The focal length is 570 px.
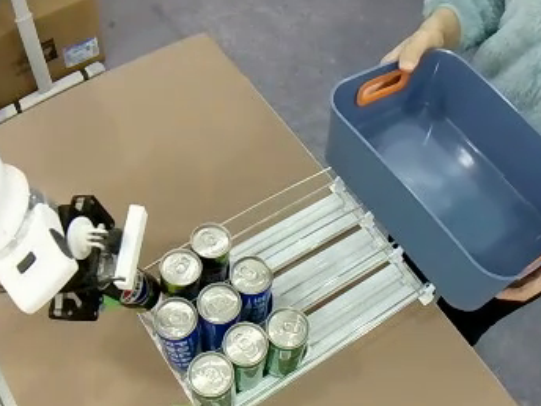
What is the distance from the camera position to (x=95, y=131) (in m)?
0.956

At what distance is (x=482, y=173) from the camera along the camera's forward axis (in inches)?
26.93

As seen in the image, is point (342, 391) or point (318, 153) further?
point (318, 153)

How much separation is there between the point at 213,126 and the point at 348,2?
6.056ft

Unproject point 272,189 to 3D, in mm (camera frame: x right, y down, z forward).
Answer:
(3, -22, 907)

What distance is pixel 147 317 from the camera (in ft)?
2.542

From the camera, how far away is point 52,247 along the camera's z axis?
46.8cm

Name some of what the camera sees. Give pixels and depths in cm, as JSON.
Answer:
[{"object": "blue bin", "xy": [453, 181], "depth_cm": 68.2}]

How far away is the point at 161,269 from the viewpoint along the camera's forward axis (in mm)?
692

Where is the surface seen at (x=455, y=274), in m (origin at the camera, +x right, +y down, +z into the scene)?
(0.192, 0.073, 0.564)

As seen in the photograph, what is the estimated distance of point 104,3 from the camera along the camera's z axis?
2.465m

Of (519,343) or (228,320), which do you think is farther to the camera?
(519,343)

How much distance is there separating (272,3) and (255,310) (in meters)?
2.109

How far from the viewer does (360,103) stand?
0.651m

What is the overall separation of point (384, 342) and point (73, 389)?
0.446 metres

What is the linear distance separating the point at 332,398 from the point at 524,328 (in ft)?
4.256

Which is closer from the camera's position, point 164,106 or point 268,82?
point 164,106

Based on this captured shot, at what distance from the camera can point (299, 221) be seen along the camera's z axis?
0.873m
